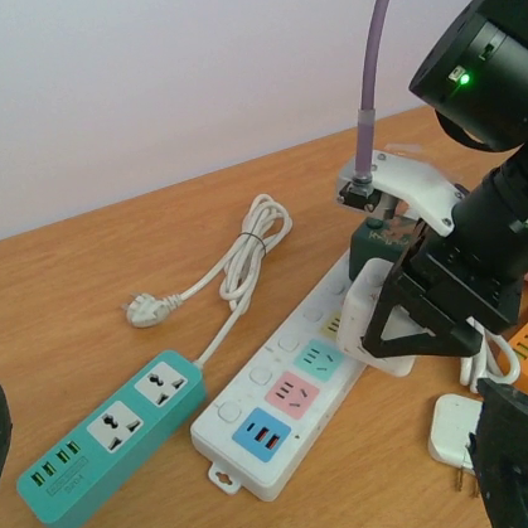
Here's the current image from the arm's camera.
Putting the white power strip at pixel (261, 425) and the teal power strip at pixel (68, 484) in a lunchbox without changing their sideways order in the image, on which side does the teal power strip at pixel (68, 484) end up: right or left?

Left.

Does nudging the teal power strip at pixel (68, 484) on its right side, as the camera sees it, move it closer or farther, relative to the white power strip at pixel (261, 425)?

Farther.

